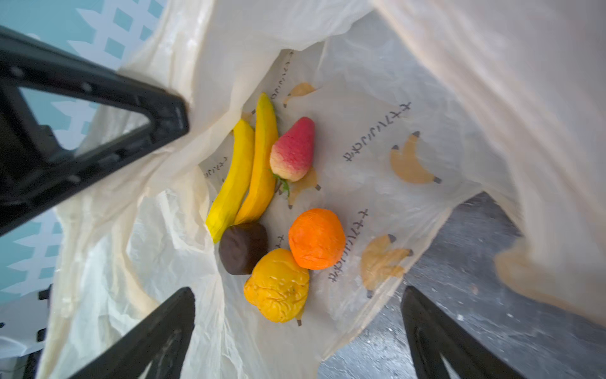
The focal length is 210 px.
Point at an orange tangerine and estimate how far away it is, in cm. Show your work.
Location: (316, 238)
Endpoints: (290, 248), (343, 230)
Span in the image = √((343 - 290)² + (248 - 230)²) = 56 px
Real span ≈ 5.8 cm
Distance = focal length × real span / span in the image = 210 × 5.8 / 56 = 21.8 cm
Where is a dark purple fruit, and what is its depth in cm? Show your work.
Location: (242, 248)
Endpoints: (219, 254), (267, 244)
Span in the image = √((267 - 219)² + (254 - 244)²) = 49 px
Real span ≈ 5.9 cm
Distance = focal length × real span / span in the image = 210 × 5.9 / 49 = 25.3 cm
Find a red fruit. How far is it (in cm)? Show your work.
Location: (293, 151)
Endpoints: (289, 180), (295, 123)
Span in the image = √((295 - 289)² + (180 - 123)²) = 57 px
Real span ≈ 6.1 cm
Distance = focal length × real span / span in the image = 210 × 6.1 / 57 = 22.5 cm
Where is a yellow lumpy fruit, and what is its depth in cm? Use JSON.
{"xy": [276, 285], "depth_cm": 20.8}
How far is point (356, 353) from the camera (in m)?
0.214
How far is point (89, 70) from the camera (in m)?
0.079
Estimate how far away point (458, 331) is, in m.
0.067
